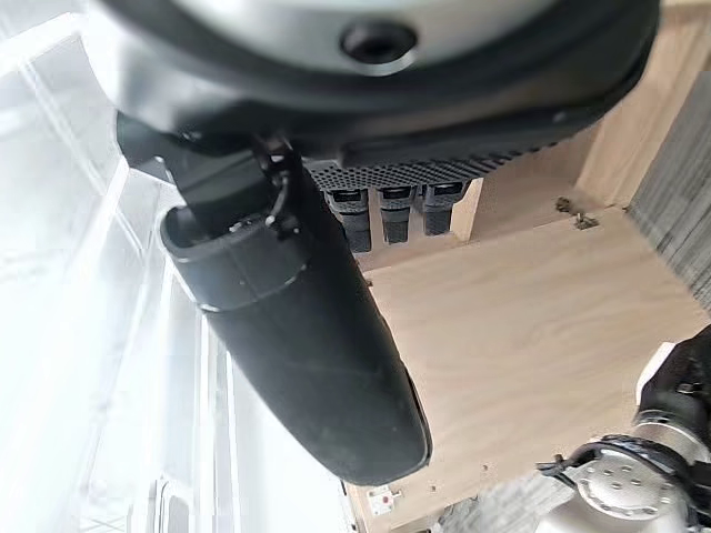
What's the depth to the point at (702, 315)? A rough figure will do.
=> Roughly 646 millimeters from the viewpoint.
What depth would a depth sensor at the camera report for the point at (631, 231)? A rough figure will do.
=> I'd say 746 millimeters.
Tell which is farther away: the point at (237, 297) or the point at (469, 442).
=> The point at (469, 442) is further away.
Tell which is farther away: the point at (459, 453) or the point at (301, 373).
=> the point at (459, 453)
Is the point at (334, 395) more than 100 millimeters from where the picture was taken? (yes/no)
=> No
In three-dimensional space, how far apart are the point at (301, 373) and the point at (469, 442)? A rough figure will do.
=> Somewhere around 566 millimeters.
